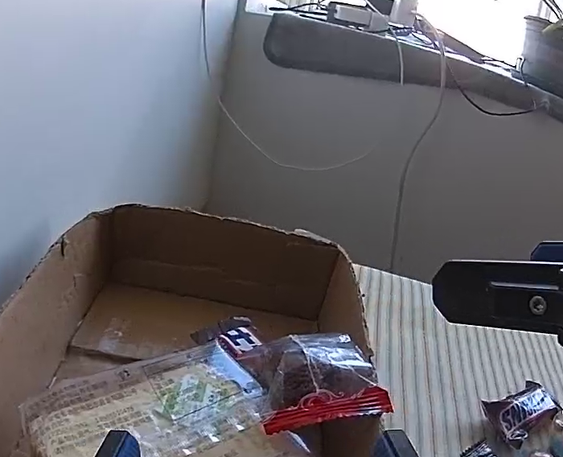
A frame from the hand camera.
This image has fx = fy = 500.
how much farther is the windowsill at pixel (428, 56) compared to the mini chocolate bar at pixel (532, 414) Around 39.4 centimetres
Estimate how far from the lens pixel (26, 234) is. Around 27.8 centimetres
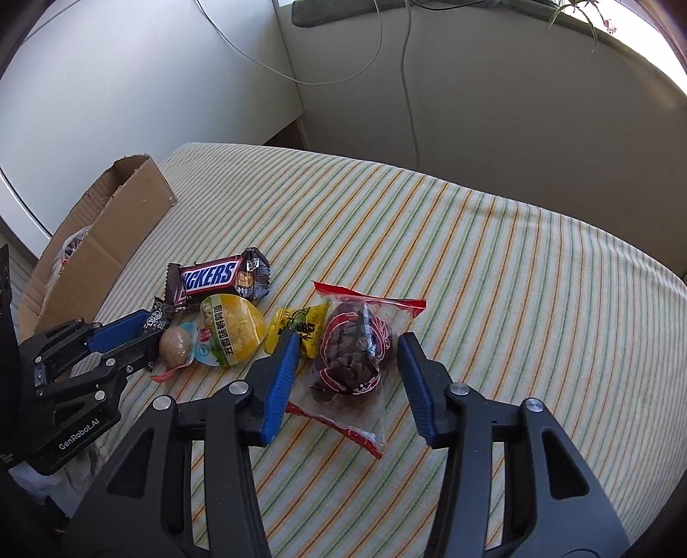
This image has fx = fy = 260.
Estimate how far from the lens the striped cloth at pixel (494, 258) is. Around 14.1 centimetres
